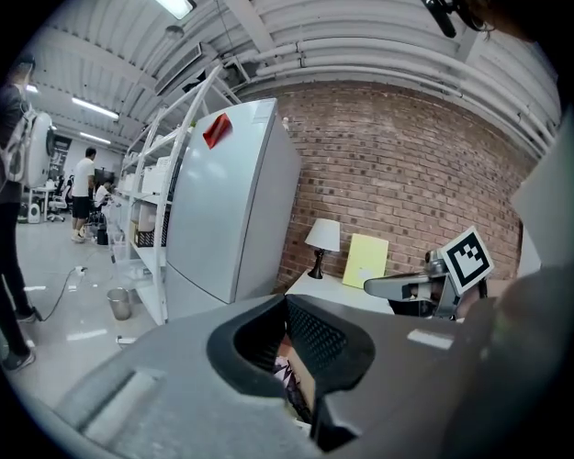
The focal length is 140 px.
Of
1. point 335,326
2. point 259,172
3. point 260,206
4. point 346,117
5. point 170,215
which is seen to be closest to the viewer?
point 335,326

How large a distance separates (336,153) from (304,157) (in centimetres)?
25.7

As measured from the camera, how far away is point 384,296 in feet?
0.566

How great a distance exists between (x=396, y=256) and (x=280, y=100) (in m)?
1.820

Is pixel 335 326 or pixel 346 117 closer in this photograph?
pixel 335 326

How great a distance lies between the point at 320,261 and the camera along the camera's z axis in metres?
0.863

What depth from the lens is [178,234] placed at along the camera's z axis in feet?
1.926

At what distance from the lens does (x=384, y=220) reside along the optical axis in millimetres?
842

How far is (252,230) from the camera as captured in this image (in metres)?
0.543

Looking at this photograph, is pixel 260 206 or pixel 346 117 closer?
pixel 260 206

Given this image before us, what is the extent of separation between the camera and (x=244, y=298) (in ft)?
1.969

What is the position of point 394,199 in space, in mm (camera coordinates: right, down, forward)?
(749, -207, 820)

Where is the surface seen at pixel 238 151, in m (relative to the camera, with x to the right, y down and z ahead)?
(-0.188, -0.303, 0.480)

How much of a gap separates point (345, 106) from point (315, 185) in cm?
83.4

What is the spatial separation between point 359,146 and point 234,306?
4.026 ft

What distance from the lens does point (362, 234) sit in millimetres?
888

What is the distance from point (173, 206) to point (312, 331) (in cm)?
86.1

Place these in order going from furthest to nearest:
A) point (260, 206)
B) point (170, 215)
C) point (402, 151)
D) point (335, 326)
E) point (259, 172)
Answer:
point (402, 151) → point (170, 215) → point (260, 206) → point (259, 172) → point (335, 326)

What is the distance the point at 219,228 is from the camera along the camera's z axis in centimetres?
49.6

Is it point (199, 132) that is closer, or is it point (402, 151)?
point (199, 132)

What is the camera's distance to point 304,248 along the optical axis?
3.351 feet

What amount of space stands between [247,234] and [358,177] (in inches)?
34.25

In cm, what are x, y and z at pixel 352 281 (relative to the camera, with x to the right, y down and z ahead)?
(40.3, 32.0, 78.4)
